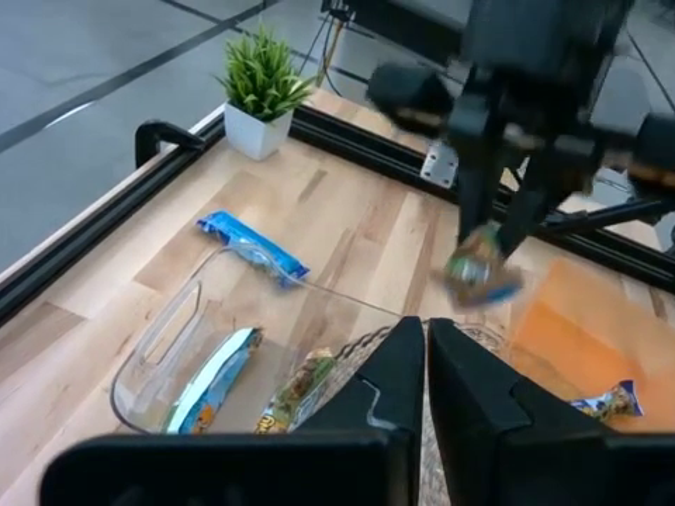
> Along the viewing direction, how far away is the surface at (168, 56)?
2435 mm.
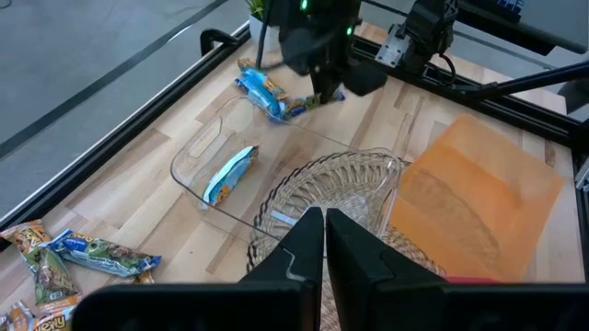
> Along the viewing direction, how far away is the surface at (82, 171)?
430 mm.
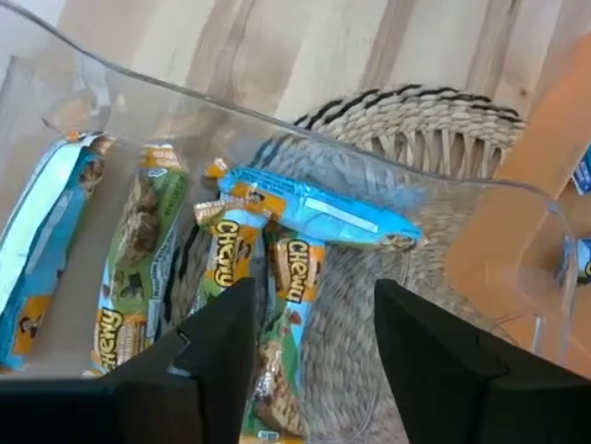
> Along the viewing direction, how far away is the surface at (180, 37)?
232 mm.
